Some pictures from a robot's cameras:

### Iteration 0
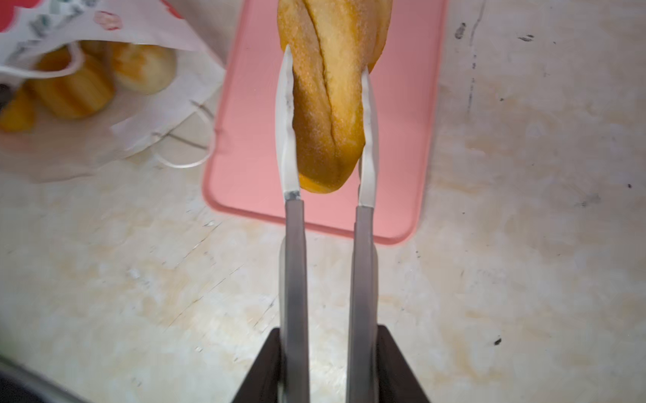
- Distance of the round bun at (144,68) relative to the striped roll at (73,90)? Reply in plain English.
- The estimated distance from the round bun at (144,68) to the striped roll at (73,90) is 9.0cm.
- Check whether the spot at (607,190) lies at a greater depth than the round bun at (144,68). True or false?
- False.

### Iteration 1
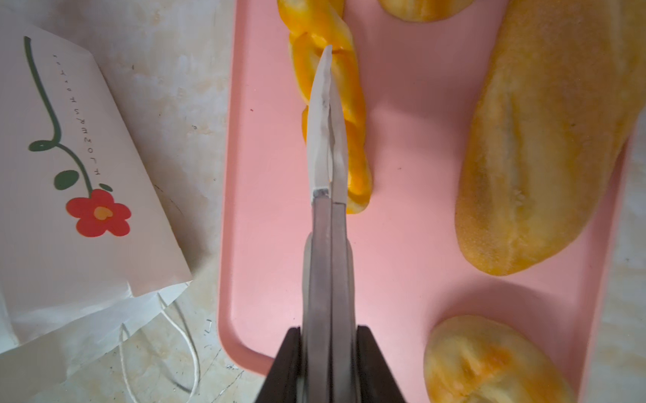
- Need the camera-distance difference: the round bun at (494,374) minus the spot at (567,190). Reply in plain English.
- The round bun at (494,374) sits deeper in the scene than the spot at (567,190), by 2.0cm.
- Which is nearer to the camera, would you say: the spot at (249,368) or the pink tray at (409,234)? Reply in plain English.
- Of the spot at (249,368) and the pink tray at (409,234), nearest the camera position is the pink tray at (409,234).
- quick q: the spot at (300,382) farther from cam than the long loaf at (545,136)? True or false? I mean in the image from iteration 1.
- False.
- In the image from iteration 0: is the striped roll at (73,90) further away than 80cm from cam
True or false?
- False.
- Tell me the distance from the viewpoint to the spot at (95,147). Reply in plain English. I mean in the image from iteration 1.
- Along the camera's viewing axis, the spot at (95,147) is 21.6cm out.
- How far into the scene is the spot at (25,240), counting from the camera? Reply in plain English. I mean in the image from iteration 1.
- The distance between the lens and the spot at (25,240) is 15.3cm.
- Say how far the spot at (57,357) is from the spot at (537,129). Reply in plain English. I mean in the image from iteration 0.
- Measured point to point, the spot at (57,357) and the spot at (537,129) are 64.8cm apart.
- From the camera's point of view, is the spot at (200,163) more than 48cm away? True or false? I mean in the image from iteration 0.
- False.
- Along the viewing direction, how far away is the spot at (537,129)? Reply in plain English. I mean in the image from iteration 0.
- The spot at (537,129) has a depth from the camera of 28.9cm.
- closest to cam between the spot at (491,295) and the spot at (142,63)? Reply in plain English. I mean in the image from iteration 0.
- Between the spot at (491,295) and the spot at (142,63), the one that comes first in depth is the spot at (491,295).
